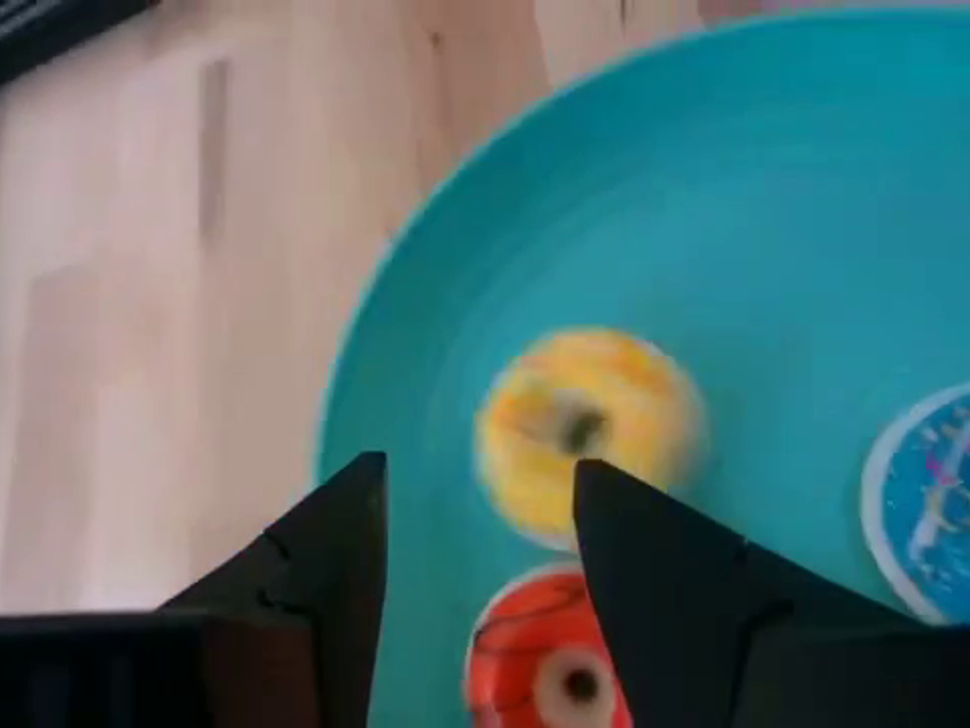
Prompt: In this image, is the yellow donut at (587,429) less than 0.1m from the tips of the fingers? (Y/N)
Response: Y

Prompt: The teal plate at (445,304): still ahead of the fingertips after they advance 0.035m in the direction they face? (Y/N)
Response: Y

